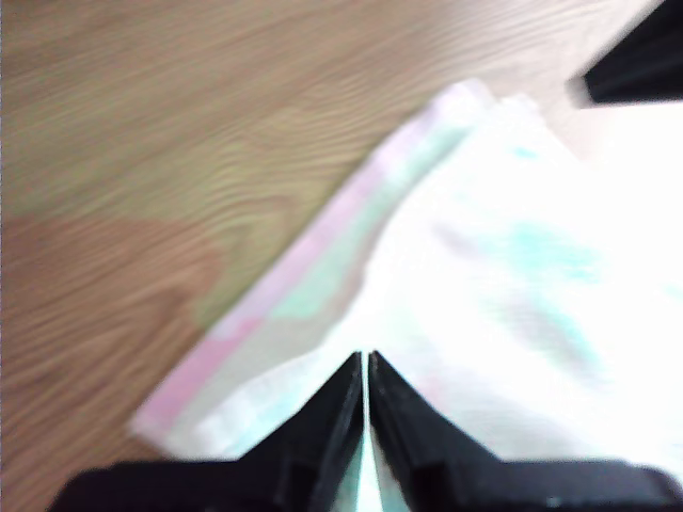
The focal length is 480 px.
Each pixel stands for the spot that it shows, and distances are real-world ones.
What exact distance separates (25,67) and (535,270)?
25.3cm

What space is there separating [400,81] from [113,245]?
166 millimetres

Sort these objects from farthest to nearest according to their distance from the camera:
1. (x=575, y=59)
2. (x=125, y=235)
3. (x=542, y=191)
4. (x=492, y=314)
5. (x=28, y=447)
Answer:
(x=575, y=59) > (x=542, y=191) > (x=492, y=314) > (x=125, y=235) > (x=28, y=447)

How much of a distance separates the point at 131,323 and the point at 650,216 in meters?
0.278

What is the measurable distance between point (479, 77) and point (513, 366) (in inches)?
6.37

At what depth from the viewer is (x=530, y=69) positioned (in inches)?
11.37

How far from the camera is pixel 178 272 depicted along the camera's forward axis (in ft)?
0.654

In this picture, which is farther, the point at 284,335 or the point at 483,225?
the point at 483,225

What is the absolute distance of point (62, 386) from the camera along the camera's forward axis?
0.577 feet

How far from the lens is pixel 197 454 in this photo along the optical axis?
7.12 inches

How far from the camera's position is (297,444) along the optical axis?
0.085m

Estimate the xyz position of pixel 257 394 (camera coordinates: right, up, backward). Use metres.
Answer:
(-0.036, -0.053, -0.193)

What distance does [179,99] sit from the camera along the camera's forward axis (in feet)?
0.731

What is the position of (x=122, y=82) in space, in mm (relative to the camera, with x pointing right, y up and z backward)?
(-102, 80, -218)

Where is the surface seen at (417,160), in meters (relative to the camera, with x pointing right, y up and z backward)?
(0.035, 0.052, -0.248)

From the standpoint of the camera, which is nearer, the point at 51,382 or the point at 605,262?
the point at 51,382

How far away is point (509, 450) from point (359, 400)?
0.444 feet

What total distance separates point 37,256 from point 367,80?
174mm

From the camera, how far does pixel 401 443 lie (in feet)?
0.277

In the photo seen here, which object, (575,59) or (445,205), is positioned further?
(575,59)

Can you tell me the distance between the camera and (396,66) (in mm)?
262

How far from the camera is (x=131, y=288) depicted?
193mm

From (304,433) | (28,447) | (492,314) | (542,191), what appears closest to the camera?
(304,433)
